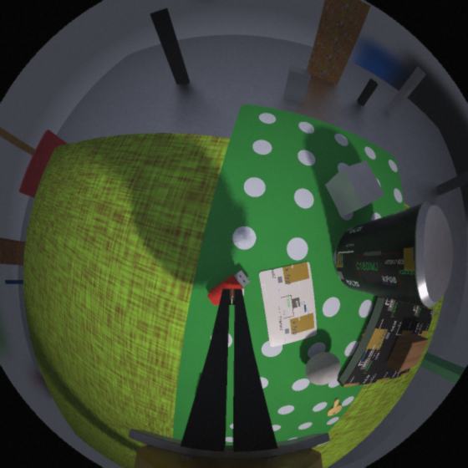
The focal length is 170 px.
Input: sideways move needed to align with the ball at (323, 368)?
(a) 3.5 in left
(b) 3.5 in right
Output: (b)
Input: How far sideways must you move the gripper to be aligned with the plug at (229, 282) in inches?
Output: 0.1 in left.
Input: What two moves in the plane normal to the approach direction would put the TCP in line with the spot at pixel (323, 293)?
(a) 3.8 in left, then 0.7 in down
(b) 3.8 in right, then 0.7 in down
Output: (b)
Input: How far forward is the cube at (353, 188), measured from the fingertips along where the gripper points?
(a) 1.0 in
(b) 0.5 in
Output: (a)
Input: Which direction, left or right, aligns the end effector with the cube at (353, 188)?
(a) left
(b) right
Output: (b)
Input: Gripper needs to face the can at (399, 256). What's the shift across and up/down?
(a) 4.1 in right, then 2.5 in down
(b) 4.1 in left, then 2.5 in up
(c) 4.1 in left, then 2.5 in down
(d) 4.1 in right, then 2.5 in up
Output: (d)
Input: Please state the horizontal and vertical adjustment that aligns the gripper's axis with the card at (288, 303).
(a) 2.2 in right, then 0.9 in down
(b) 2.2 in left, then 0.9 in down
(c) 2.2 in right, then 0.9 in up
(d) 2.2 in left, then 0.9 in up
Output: (a)
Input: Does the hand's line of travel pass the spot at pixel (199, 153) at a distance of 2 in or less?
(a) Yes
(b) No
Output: (b)
